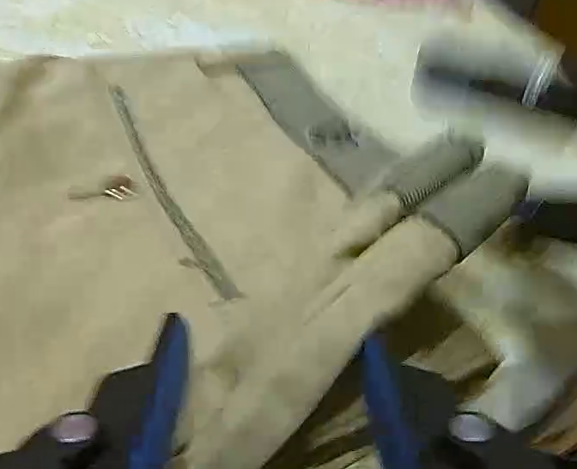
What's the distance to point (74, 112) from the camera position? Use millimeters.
Roughly 208mm
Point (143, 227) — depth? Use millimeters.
Roughly 180mm
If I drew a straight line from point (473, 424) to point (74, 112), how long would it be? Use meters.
Roughly 0.195m
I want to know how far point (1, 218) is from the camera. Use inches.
Roughly 6.3in
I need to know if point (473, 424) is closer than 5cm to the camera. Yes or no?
No
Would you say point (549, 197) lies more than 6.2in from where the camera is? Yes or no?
Yes
